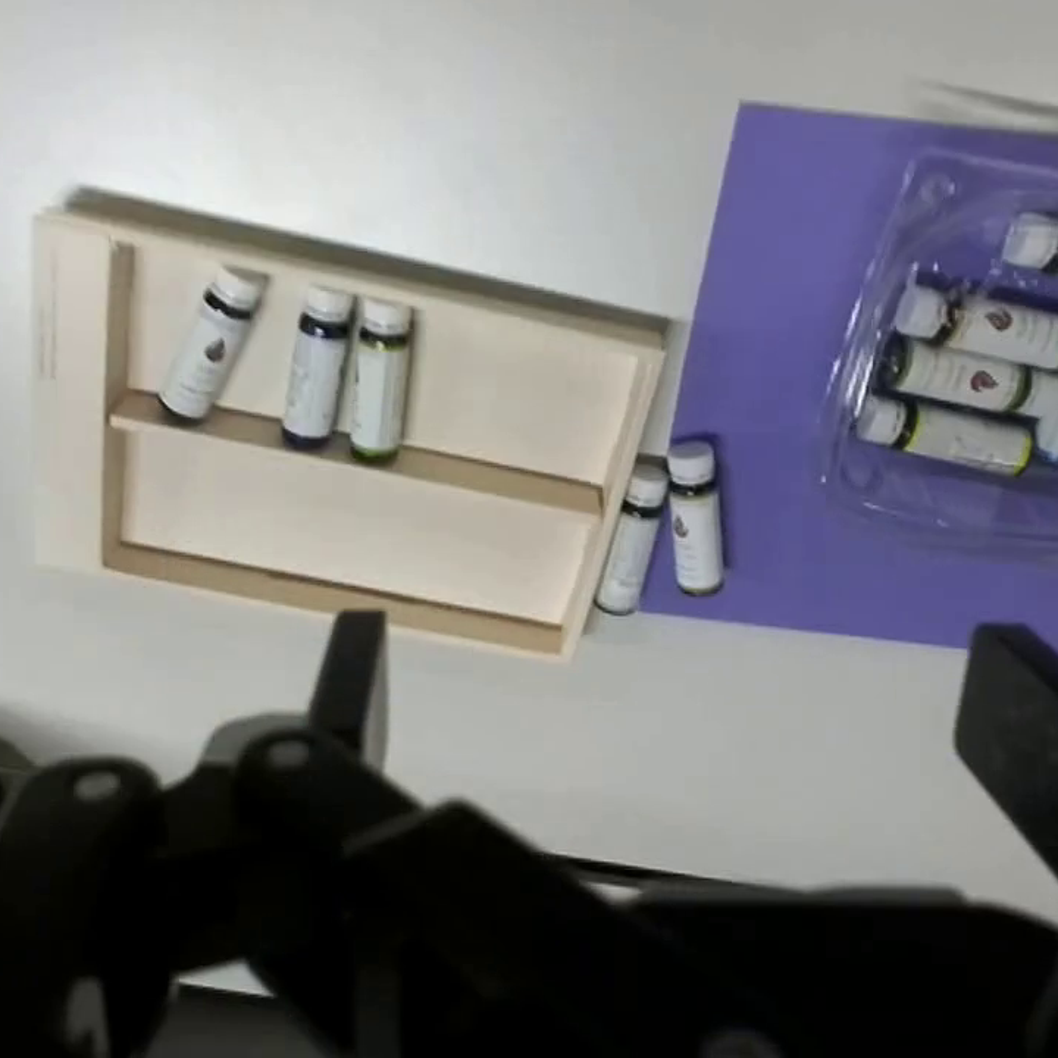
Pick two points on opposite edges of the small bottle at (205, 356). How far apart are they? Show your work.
Real size ≈ 8.0 cm
Edge pixels: (176, 420), (244, 273)
Apparent size = √((244 − 176)² + (420 − 273)²) = 162 px
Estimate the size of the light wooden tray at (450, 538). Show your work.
Real size ≈ 28.6 cm
Edge pixels: (36, 372), (624, 480)
Apparent size = √((624 − 36)² + (480 − 372)²) = 598 px
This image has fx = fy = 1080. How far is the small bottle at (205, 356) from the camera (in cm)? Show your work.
Depth = focal length × real size ÷ apparent size = 1080 × 8.0 ÷ 162 = 53.3 cm
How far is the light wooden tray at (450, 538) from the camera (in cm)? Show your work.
Depth = focal length × real size ÷ apparent size = 1080 × 28.6 ÷ 598 = 51.7 cm
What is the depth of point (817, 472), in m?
0.540
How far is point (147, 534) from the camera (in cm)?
57.1
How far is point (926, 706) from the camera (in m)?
0.608
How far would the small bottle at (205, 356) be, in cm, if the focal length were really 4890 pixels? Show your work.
Depth = focal length × real size ÷ apparent size = 4890 × 8.0 ÷ 162 = 241.5 cm
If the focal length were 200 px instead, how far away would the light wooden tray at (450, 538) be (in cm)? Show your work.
Depth = focal length × real size ÷ apparent size = 200 × 28.6 ÷ 598 = 9.6 cm
